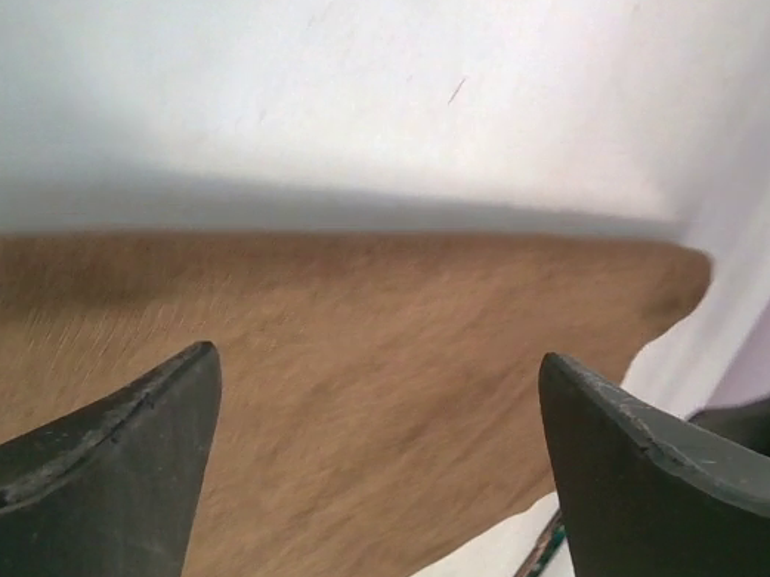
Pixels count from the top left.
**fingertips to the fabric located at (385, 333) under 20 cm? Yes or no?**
Yes.

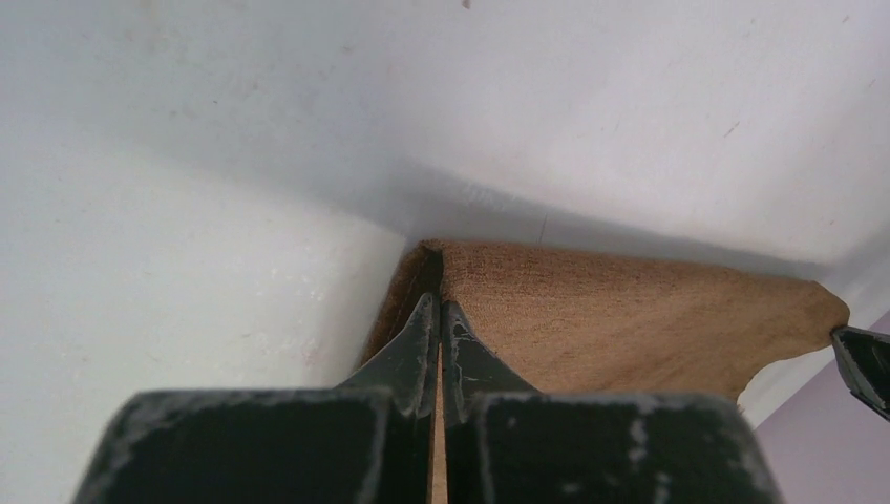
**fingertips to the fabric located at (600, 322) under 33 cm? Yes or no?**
Yes.

